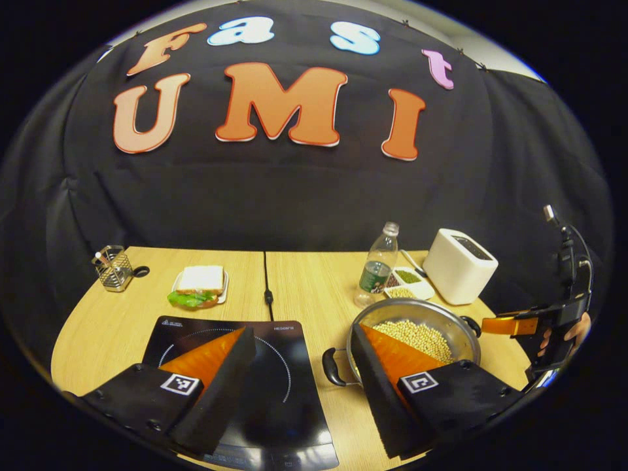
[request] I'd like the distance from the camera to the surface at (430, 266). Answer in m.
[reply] 0.607 meters
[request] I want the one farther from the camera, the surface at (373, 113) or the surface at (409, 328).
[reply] The surface at (373, 113)
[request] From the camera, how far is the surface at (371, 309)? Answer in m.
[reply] 0.374 meters
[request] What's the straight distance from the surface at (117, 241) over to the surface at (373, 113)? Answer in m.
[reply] 1.068 meters
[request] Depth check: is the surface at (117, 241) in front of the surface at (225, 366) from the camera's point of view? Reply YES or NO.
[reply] NO
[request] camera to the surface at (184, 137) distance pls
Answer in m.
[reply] 0.462 meters
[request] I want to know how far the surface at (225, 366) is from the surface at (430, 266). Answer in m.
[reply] 0.669 meters
